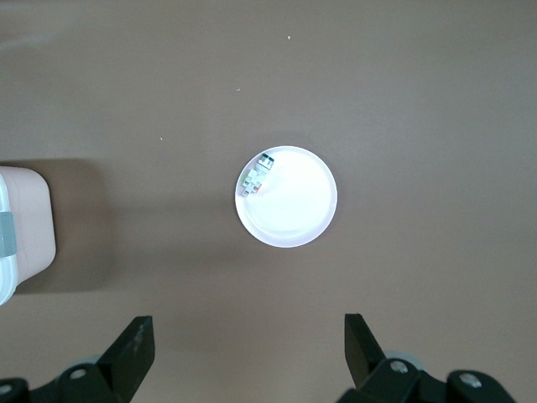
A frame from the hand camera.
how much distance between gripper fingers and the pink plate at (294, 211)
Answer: 17.6 inches
